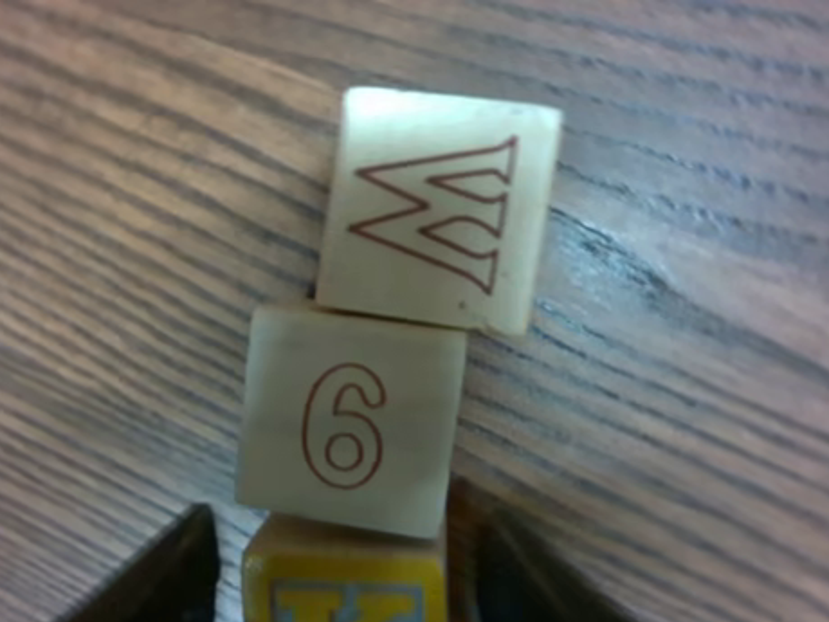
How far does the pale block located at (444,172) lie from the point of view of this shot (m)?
It's about 0.077 m away.
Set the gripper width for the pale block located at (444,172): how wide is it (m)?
Close to 0.028 m.
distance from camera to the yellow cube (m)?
The depth is 0.080 m.
